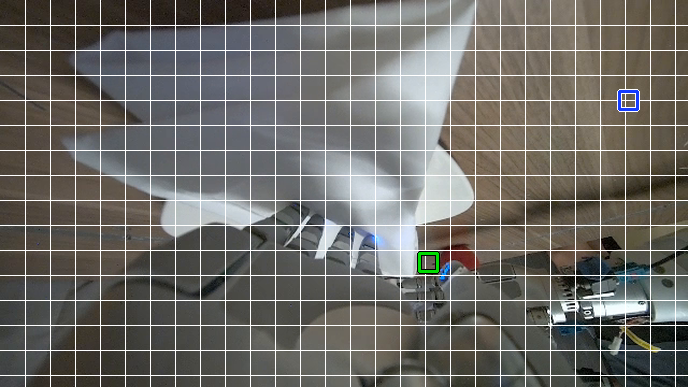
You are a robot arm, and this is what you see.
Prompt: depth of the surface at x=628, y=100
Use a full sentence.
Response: From the look of it, the surface at x=628, y=100 is 14.1 cm from the camera.

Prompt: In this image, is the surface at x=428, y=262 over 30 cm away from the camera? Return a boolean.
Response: True

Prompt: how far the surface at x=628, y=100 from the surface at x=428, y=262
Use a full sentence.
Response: From the surface at x=628, y=100 to the surface at x=428, y=262 it is 35.6 cm.

